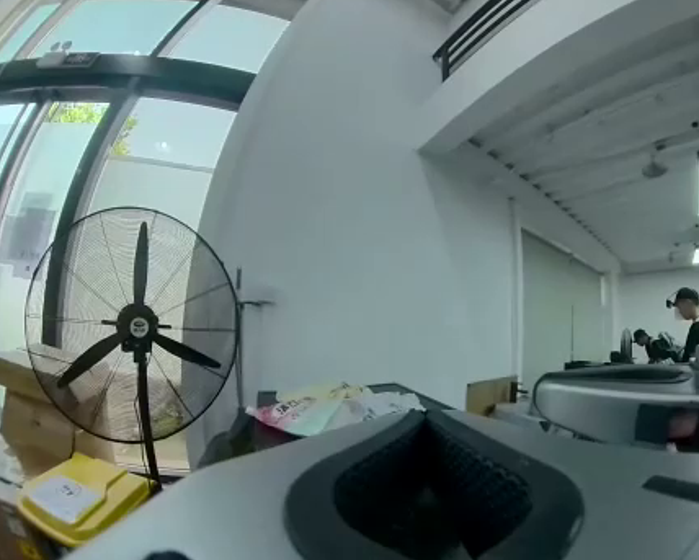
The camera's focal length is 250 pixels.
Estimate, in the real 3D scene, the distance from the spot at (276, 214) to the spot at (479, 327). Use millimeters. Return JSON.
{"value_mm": 1513}

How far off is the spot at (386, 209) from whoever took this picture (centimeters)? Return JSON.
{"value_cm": 144.6}

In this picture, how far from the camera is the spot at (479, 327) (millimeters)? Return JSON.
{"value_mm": 1614}

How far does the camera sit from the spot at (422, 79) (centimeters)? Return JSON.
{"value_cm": 170.8}

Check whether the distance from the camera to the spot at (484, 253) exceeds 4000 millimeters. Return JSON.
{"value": false}

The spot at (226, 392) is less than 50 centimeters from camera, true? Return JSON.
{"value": false}

